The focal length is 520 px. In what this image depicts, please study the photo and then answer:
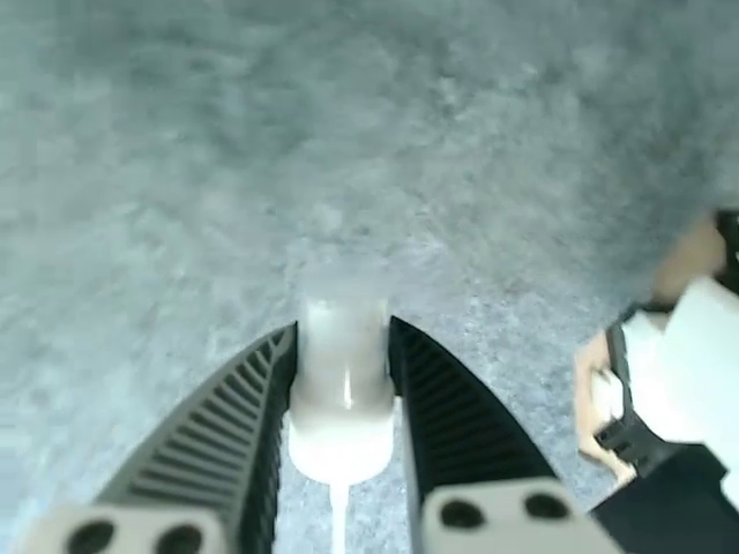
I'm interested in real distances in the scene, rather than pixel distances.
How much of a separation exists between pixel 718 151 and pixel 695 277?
0.048 m

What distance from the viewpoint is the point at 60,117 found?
0.482 feet

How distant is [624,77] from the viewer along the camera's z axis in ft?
0.539

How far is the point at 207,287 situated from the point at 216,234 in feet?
0.064

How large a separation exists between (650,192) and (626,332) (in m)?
0.057

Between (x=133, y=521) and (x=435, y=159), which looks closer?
(x=133, y=521)

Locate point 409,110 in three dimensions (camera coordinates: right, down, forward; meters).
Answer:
(0.012, -0.052, 0.159)

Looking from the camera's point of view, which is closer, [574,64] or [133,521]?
[133,521]

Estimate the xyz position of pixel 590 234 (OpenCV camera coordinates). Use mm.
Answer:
(79, -16, 186)

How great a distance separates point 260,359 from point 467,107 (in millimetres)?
99

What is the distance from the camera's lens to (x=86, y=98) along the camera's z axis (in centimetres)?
14.6

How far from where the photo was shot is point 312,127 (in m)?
0.157

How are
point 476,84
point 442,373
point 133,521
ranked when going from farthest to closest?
1. point 476,84
2. point 442,373
3. point 133,521

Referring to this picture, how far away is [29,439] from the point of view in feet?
0.634

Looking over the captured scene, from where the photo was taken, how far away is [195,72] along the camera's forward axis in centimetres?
14.6

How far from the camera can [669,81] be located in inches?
6.56

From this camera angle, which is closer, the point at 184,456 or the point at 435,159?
the point at 184,456

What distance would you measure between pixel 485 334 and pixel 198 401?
0.124 meters

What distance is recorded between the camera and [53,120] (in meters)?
0.147

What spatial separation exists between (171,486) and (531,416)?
0.172 meters

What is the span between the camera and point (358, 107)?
0.513 feet

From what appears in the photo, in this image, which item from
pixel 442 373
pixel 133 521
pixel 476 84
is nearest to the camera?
pixel 133 521

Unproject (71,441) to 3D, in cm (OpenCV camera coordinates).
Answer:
(-11.2, 6.0, 19.6)
